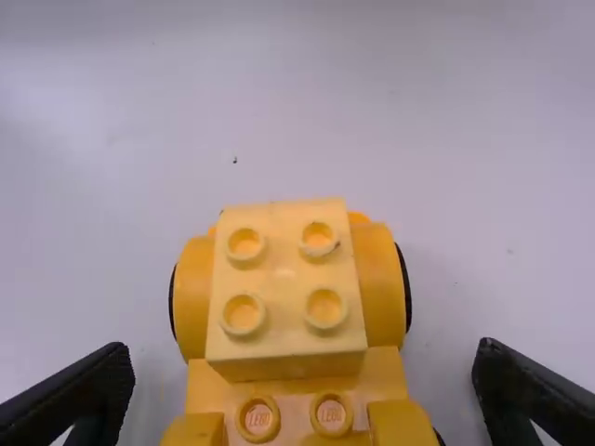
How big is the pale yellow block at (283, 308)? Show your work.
Real size ≈ 4.0 cm
Endpoints: (277, 203), (288, 378)
Size in the image = sqrt((288 - 277)^2 + (378 - 203)^2) = 175 px
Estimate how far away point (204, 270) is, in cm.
8.8
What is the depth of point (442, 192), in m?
0.137
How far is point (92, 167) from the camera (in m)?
0.158
